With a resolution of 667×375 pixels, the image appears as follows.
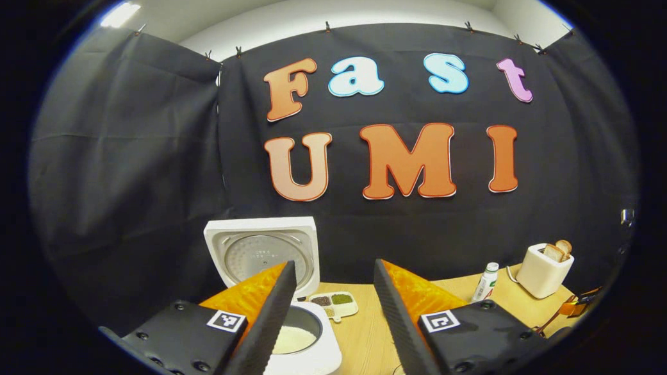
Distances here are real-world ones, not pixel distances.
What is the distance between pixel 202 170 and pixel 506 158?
1.273 meters

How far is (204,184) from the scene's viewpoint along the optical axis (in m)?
0.812

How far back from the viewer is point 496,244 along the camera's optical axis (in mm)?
578

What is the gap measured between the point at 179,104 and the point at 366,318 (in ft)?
3.915

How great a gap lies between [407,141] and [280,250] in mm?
577

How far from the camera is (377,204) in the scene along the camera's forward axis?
74.3 cm

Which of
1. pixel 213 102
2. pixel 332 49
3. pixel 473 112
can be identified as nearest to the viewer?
pixel 473 112

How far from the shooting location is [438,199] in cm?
66.8

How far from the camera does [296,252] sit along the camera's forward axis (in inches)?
15.89

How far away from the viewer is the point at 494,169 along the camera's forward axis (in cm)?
57.8

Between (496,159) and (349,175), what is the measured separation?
57.2 cm

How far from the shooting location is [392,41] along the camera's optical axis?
650 millimetres

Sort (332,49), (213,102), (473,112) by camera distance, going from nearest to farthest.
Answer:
(473,112)
(332,49)
(213,102)

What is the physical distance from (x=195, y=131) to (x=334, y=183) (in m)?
0.703

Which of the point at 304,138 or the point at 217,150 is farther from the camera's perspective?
the point at 217,150

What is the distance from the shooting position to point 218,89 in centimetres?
92.3

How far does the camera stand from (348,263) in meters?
0.798

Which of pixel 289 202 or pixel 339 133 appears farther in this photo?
pixel 289 202

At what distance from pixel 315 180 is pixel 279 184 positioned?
0.178 m

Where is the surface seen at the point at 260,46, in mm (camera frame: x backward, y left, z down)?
(-837, 413, -890)

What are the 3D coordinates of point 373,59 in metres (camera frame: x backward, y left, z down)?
(-0.685, -0.167, -0.602)

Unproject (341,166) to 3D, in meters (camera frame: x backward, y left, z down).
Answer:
(-0.771, -0.029, -0.088)
